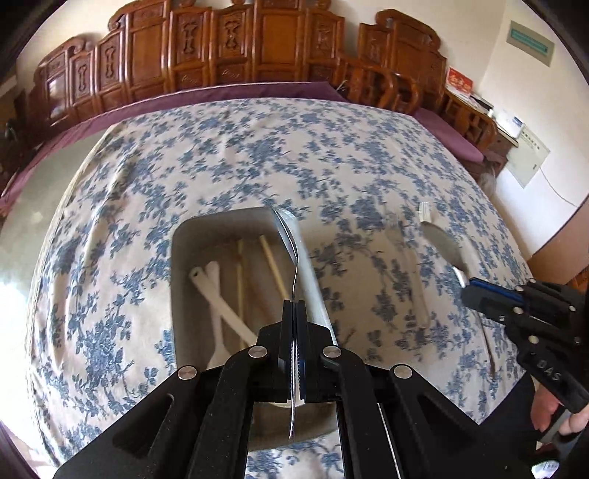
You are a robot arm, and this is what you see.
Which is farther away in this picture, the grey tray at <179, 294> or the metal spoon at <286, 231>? metal spoon
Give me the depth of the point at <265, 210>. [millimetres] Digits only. 227
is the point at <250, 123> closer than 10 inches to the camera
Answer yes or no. no
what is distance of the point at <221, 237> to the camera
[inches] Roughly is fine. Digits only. 10
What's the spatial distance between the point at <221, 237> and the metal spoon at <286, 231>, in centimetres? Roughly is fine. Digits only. 7
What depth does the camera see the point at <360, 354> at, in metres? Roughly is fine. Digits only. 0.21
